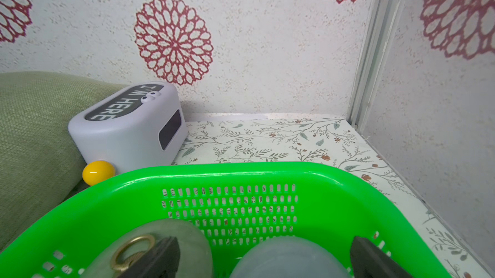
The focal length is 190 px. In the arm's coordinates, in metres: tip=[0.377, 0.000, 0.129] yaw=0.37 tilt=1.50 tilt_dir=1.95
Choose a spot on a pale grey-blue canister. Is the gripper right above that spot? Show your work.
Pale grey-blue canister: at (289, 268)
Spot straight below the gripper: (266, 276)
Gap right in the picture: about 0.014 m
Gap up in the picture: about 0.004 m
Picture right, in the arm's axes = (cos(yaw), sin(yaw)) = (cos(0.37), sin(0.37)) = (0.932, 0.362)
Picture up, in the arm's axes = (-sin(yaw), cos(yaw)) = (-0.362, 0.932)
Move = gap right * picture right + gap up * picture up = 0.014 * (0.932, 0.362) + 0.004 * (-0.362, 0.932) = (0.012, 0.009) m
Goal = tip + move = (0.377, 0.000) + (0.012, 0.009) = (0.389, 0.009) m
Distance to move = sqrt(0.012^2 + 0.009^2) = 0.015 m
Lined up (within 0.02 m)? 0.015 < 0.02, so yes
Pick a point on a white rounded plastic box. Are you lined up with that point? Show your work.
White rounded plastic box: at (124, 136)
Spot straight below the gripper: (266, 276)
Gap right in the picture: about -0.182 m
Gap up in the picture: about 0.151 m
Picture right, in the arm's axes = (cos(yaw), sin(yaw)) = (cos(0.37), sin(0.37)) = (0.932, 0.362)
Picture up, in the arm's axes = (-sin(yaw), cos(yaw)) = (-0.362, 0.932)
Move = gap right * picture right + gap up * picture up = -0.182 * (0.932, 0.362) + 0.151 * (-0.362, 0.932) = (-0.224, 0.075) m
Goal = tip + move = (0.377, 0.000) + (-0.224, 0.075) = (0.153, 0.075) m
Distance to move = sqrt((-0.224)^2 + 0.075^2) = 0.236 m
Lined up (within 0.02 m)? 0.236 >= 0.02, so no
